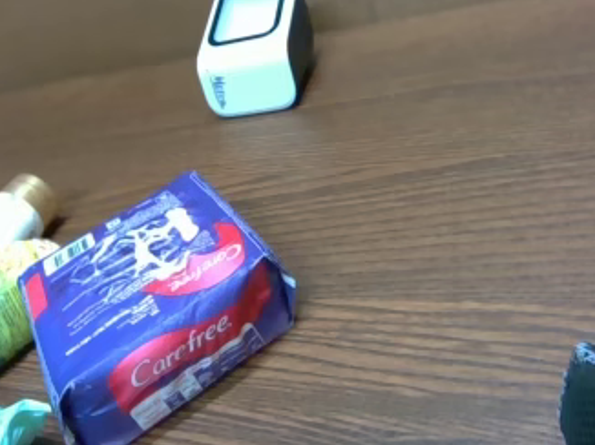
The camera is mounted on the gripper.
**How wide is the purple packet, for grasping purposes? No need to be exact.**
about 12 centimetres

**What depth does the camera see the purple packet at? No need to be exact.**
about 29 centimetres

